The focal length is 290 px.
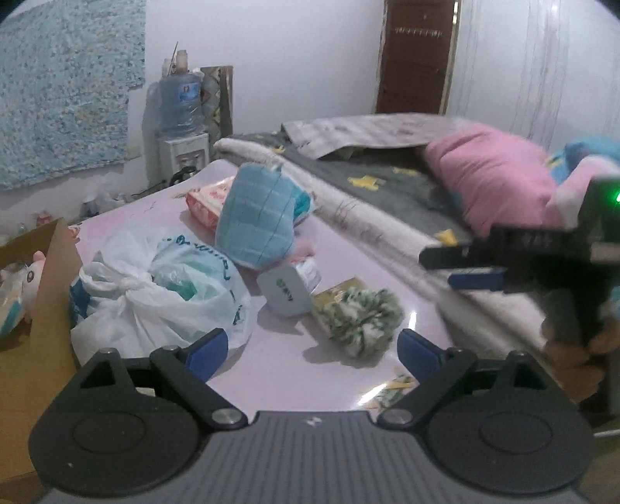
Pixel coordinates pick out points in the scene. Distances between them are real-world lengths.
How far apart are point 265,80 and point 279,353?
6.529 ft

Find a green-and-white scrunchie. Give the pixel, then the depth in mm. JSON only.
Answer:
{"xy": [360, 324], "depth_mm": 300}

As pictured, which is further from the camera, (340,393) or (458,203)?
(458,203)

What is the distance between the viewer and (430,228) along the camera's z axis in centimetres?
47.3

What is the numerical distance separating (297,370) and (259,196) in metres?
0.248

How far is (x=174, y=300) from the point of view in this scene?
0.249 m

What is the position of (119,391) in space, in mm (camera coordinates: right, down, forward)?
(-53, 34, 60)

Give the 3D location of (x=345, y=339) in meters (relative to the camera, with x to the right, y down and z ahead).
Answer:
(0.031, 0.080, 0.303)

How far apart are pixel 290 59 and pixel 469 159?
1839 mm

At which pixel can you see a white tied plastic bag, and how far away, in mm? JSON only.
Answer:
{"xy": [159, 291], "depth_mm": 246}

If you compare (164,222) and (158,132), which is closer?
(164,222)

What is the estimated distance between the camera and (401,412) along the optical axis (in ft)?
0.202

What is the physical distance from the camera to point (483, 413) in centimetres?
5.5

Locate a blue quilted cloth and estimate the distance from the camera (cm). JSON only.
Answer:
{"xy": [256, 221], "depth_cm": 39.8}

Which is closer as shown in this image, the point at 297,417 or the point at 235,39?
the point at 297,417

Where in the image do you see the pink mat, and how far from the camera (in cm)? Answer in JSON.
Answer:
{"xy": [318, 372], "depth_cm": 29.7}

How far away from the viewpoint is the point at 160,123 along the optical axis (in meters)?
1.416

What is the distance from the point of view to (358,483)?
41 mm

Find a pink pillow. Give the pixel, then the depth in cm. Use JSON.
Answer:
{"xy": [488, 178], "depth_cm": 45.1}

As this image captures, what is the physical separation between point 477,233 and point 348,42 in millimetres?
2351

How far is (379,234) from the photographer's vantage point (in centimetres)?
45.5

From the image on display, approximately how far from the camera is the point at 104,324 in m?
0.218

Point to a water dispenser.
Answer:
[180, 116]
